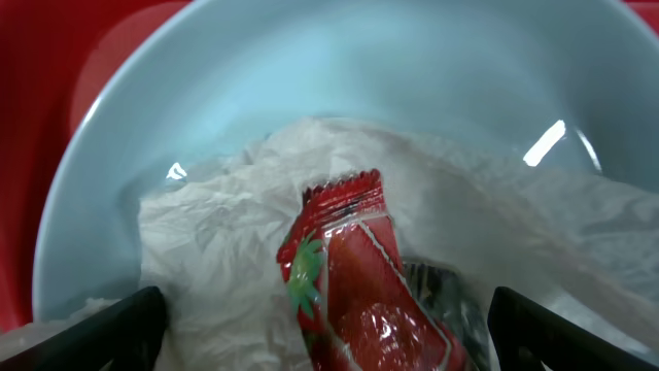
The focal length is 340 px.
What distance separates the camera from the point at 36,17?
0.075 metres

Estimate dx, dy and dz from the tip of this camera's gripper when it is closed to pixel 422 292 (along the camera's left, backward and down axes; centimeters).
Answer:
(-2.8, -0.4, -0.2)

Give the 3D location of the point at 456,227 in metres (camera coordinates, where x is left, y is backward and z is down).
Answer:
(-0.039, -0.102, 0.012)

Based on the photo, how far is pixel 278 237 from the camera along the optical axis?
0.093 m

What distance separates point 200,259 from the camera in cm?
9.3

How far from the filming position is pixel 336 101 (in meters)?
0.096

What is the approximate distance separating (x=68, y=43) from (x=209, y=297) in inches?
2.87

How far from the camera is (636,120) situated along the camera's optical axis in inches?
3.74

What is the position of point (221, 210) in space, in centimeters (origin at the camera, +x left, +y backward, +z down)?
(3.0, -9.4, 0.7)

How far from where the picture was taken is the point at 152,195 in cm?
9.3

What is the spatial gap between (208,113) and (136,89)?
18 millimetres

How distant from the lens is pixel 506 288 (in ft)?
0.300

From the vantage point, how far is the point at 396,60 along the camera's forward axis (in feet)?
0.314

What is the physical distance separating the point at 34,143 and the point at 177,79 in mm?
39

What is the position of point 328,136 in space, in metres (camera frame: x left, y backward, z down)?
(0.000, -0.097, -0.015)

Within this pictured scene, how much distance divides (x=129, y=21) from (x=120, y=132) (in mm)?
29

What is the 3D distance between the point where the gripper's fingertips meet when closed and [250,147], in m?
0.050

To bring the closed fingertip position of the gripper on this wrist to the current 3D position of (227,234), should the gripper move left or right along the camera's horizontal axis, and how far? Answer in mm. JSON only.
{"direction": "left", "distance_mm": 28}

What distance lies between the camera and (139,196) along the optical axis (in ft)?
0.303

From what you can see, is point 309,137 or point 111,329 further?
point 309,137

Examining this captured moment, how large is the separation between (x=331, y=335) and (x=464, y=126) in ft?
0.239

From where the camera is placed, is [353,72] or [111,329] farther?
[353,72]

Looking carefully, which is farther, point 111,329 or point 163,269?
point 163,269

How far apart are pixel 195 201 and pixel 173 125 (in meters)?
0.022
